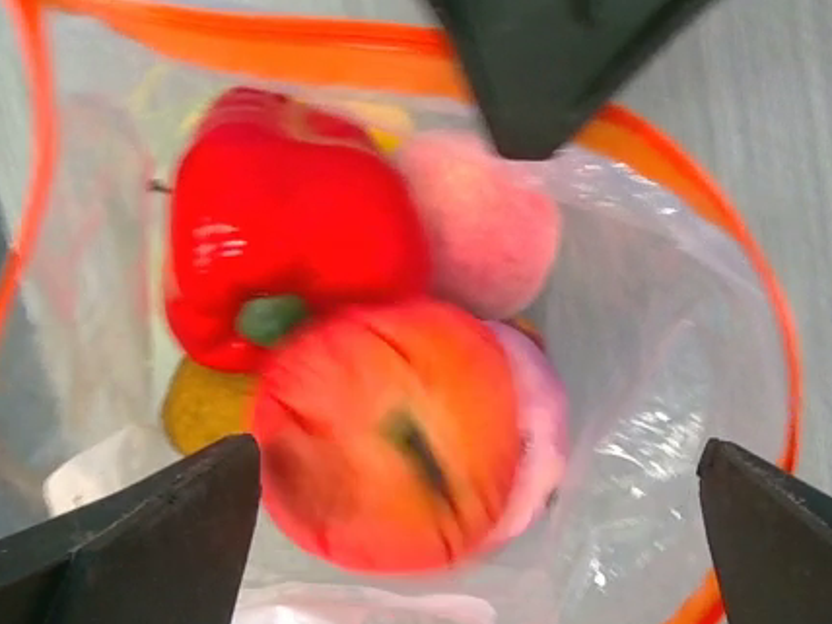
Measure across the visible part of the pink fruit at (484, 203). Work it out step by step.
Actual size ≈ 6.3 cm
Opposite edges: (466, 133), (513, 314)
Size in the image = sqrt((513 - 466)^2 + (314 - 133)^2) = 187 px
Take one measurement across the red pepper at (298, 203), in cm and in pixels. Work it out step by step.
Actual size ≈ 6.4 cm
Opposite edges: (168, 265), (392, 160)
Size in the image = sqrt((392 - 168)^2 + (265 - 160)^2) = 247 px
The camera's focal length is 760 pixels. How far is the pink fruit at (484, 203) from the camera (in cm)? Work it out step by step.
Distance from the camera = focal length * actual size / size in the image = 760 * 6.3 / 187 = 25.6 cm
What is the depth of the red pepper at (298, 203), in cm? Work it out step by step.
Distance from the camera = focal length * actual size / size in the image = 760 * 6.4 / 247 = 19.7 cm
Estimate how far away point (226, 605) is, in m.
0.13
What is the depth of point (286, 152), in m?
0.19
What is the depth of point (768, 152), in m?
0.37
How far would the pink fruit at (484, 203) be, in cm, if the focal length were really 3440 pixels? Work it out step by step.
Distance from the camera = focal length * actual size / size in the image = 3440 * 6.3 / 187 = 115.9 cm
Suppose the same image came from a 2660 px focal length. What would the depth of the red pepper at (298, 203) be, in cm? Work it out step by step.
Distance from the camera = focal length * actual size / size in the image = 2660 * 6.4 / 247 = 68.9 cm
